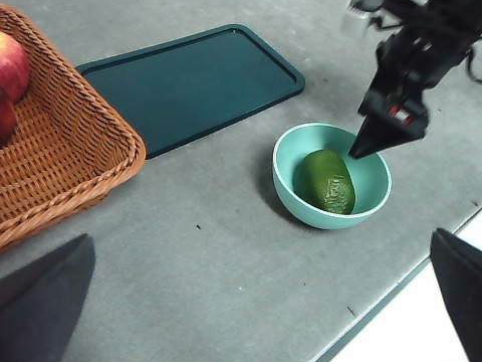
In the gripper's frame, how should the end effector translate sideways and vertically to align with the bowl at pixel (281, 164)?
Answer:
1.7 cm to the right and 12.6 cm down
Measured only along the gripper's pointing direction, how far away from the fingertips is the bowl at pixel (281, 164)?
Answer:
33.2 cm
